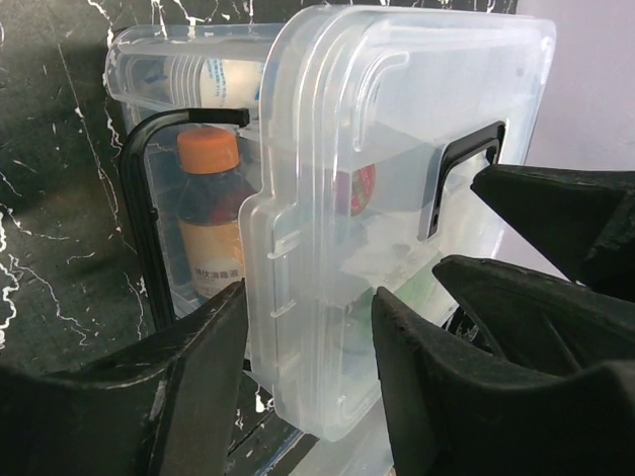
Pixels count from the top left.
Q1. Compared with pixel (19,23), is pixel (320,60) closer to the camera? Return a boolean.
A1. True

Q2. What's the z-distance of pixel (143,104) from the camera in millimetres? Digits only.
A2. 163

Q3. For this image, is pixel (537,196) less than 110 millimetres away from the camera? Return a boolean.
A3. False

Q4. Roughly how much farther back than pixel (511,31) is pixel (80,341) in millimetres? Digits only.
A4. 31

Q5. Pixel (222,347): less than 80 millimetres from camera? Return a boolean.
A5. False

